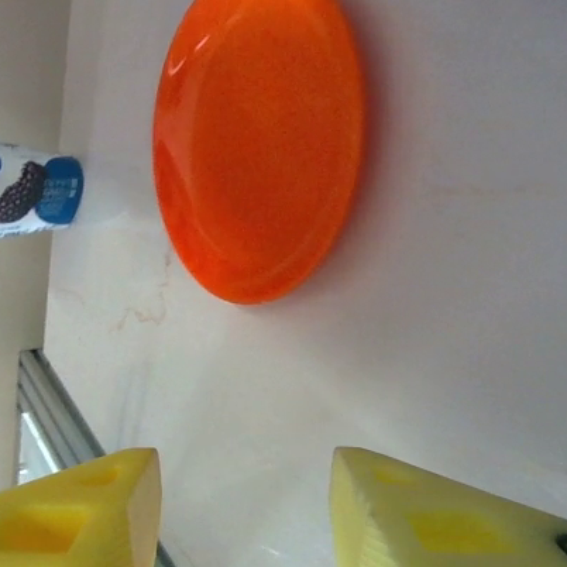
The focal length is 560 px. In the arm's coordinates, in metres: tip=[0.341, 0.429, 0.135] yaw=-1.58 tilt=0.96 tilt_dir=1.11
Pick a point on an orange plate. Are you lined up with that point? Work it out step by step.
Orange plate: at (258, 129)
Spot straight below the gripper: (556, 365)
Offset right in the picture ~ -0.134 m
Offset up in the picture ~ 0.085 m
Picture right, in the arm's axes = (cos(yaw), sin(yaw)) = (cos(-1.58), sin(-1.58)) = (-0.009, -1.000)
Picture up, in the arm's axes = (-sin(yaw), cos(yaw)) = (1.000, -0.009)
Move = offset right * picture right + offset up * picture up = -0.134 * (-0.009, -1.000) + 0.085 * (1.000, -0.009) = (0.086, 0.133) m
Goal = tip + move = (0.341, 0.429) + (0.086, 0.133) = (0.427, 0.562) m
Length of the move = sqrt(0.086**2 + 0.133**2) = 0.158 m
Lined up (within 0.02 m)? 0.158 >= 0.02, so no
